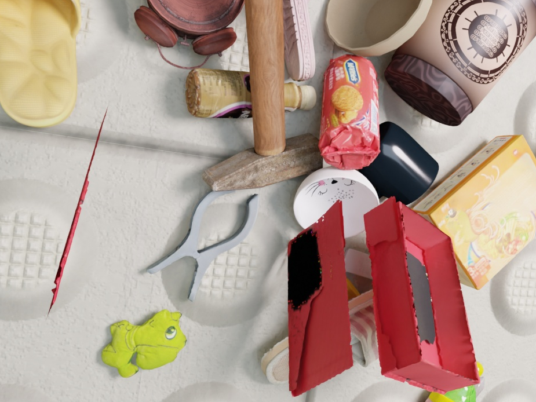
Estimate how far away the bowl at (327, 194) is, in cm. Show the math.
Opposite edges: (293, 203), (379, 203)
Real size: about 11.7 cm
Size in pixels = 379 - 293 = 86 px
Focal length: about 530 px
Distance = focal length * real size / size in pixels = 530 * 11.7 / 86 = 72.1 cm
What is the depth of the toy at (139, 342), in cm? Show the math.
Opposite edges: (101, 358), (185, 336)
Real size: about 10.9 cm
Size in pixels = sqrt((185 - 101)^2 + (358 - 336)^2) = 87 px
Distance = focal length * real size / size in pixels = 530 * 10.9 / 87 = 66.4 cm
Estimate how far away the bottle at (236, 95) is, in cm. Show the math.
Opposite edges: (185, 92), (316, 92)
Real size: about 16.8 cm
Size in pixels = 316 - 185 = 131 px
Distance = focal length * real size / size in pixels = 530 * 16.8 / 131 = 68.0 cm
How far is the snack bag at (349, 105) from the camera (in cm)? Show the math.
Opposite edges: (348, 54), (348, 170)
Real size: about 15.1 cm
Size in pixels = 170 - 54 = 116 px
Distance = focal length * real size / size in pixels = 530 * 15.1 / 116 = 69.0 cm
